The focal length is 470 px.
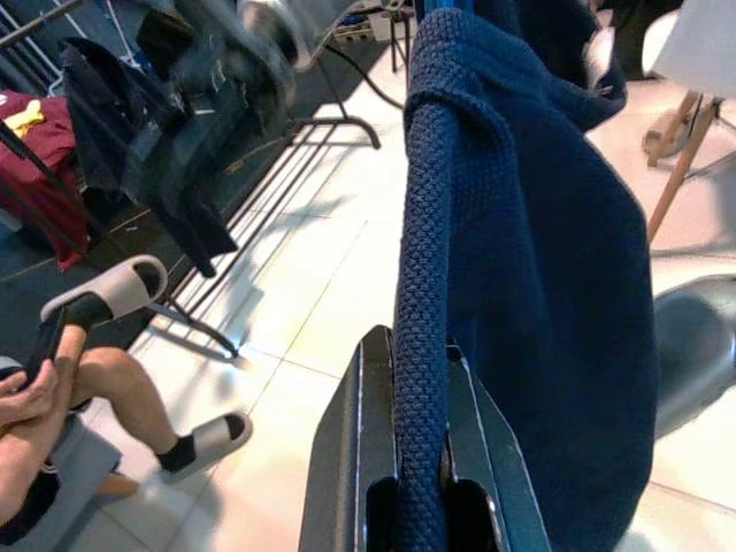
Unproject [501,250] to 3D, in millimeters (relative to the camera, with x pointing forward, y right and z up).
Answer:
(105, 31, 5)

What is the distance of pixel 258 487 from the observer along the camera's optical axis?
93.5cm

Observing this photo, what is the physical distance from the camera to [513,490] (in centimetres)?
6.2

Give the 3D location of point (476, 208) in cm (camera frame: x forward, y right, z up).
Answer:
(9.7, 2.3, 1.3)

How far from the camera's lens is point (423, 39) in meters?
0.091

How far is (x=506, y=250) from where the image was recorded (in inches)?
4.14

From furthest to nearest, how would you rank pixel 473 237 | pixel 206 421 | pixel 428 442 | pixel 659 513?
pixel 206 421, pixel 659 513, pixel 473 237, pixel 428 442

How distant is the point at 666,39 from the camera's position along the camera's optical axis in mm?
810

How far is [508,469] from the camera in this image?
0.065m

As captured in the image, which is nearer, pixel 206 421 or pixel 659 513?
pixel 659 513

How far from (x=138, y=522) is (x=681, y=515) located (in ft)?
3.319

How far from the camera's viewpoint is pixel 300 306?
123.4cm

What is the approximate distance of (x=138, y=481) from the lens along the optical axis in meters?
1.045

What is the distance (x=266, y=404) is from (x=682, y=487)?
80.4 cm

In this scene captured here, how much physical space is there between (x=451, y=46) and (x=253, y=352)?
116.7cm

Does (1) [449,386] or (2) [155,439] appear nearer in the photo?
(1) [449,386]
